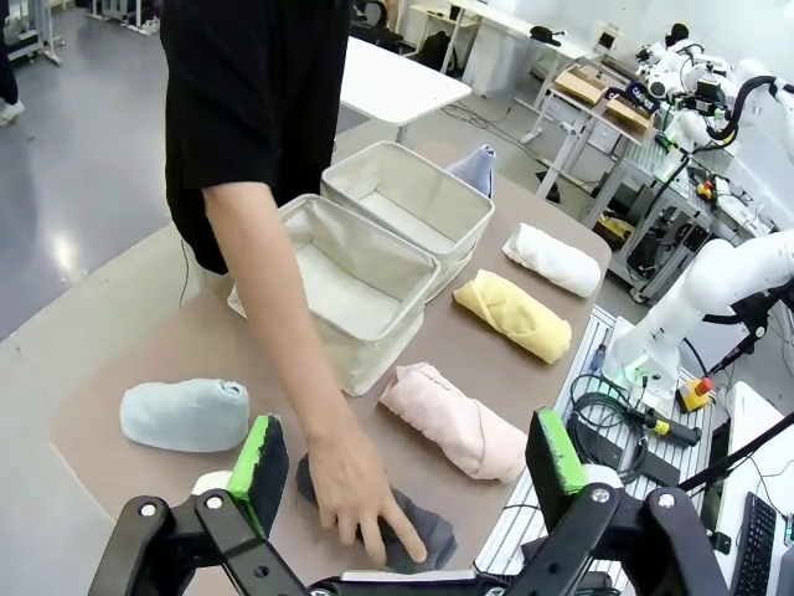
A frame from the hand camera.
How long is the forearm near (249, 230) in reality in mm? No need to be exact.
284
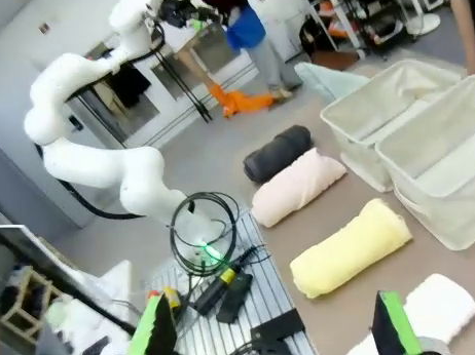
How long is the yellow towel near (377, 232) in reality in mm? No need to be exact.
218
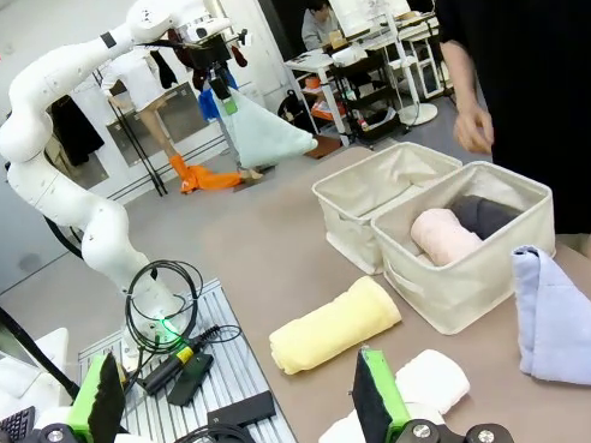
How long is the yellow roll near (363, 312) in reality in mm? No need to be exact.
216
